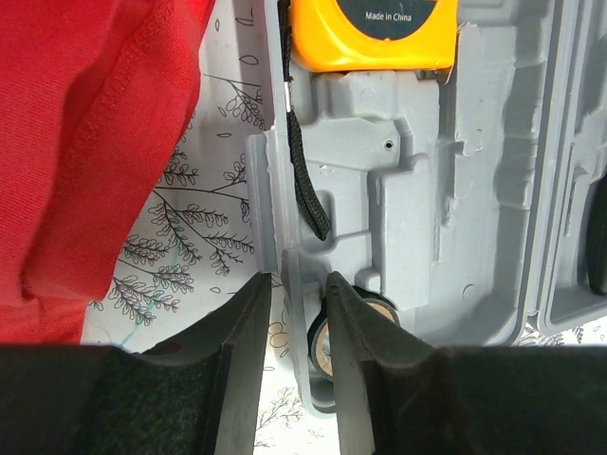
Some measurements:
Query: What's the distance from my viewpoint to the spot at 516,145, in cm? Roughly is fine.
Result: 16 cm
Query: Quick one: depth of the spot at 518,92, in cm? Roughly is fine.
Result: 16 cm
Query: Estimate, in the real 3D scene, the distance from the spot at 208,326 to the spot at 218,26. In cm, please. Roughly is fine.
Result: 10 cm
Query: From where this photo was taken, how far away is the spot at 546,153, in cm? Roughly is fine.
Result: 16 cm
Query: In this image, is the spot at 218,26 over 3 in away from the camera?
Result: yep
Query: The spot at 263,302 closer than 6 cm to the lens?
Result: nope
